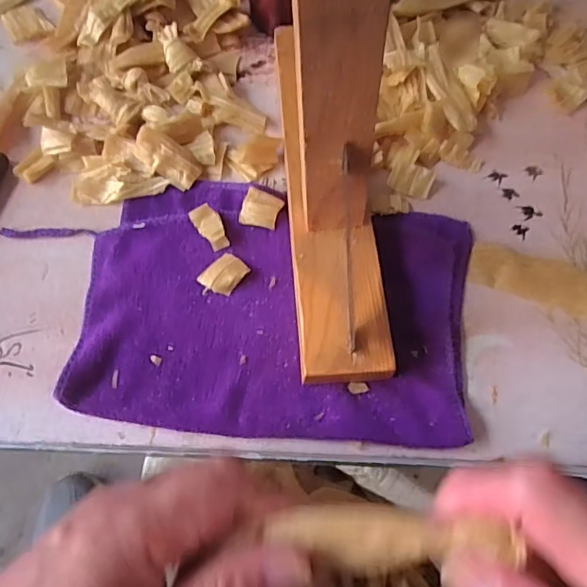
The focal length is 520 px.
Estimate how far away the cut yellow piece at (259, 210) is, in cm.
32.0
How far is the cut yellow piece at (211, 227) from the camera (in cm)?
31.5
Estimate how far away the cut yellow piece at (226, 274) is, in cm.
30.0
